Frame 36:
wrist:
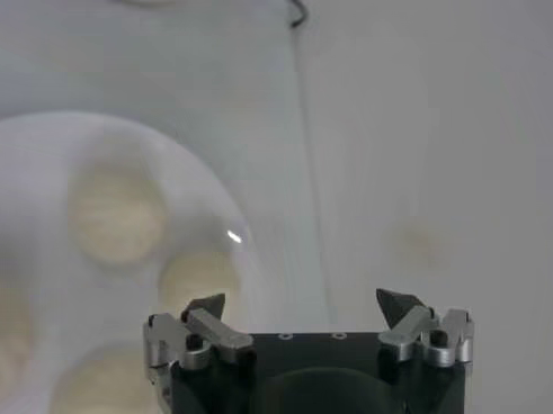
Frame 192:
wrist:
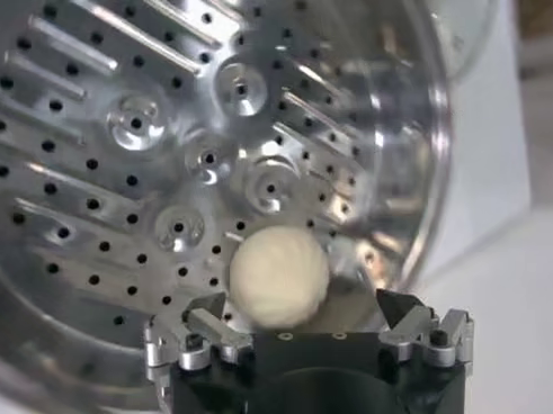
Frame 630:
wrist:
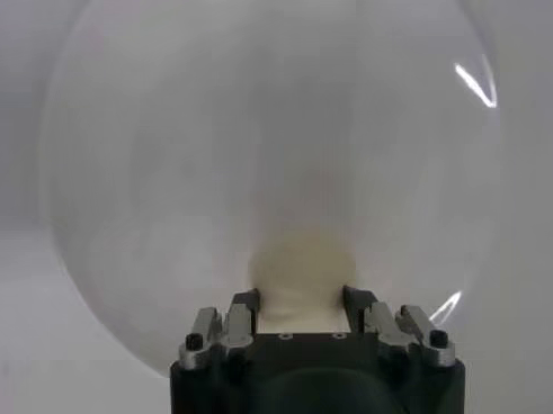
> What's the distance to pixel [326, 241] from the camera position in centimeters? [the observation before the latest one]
29.9 cm
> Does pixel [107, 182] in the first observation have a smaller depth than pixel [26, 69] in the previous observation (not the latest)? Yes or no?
No
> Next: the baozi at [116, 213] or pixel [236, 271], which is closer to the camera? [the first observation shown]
The baozi at [116, 213]
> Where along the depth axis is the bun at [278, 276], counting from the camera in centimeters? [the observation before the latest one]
24.8 cm
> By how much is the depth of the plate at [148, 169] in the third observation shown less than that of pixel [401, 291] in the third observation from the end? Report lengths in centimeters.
23.5 cm
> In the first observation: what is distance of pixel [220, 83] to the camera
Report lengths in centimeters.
45.4 cm
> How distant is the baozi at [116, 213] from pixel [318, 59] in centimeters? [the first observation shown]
37.6 cm
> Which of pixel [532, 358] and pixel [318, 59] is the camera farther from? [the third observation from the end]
Pixel [318, 59]
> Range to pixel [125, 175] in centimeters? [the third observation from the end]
33.6 cm
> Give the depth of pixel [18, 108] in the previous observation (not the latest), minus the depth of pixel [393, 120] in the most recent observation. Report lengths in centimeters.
-6.4 cm
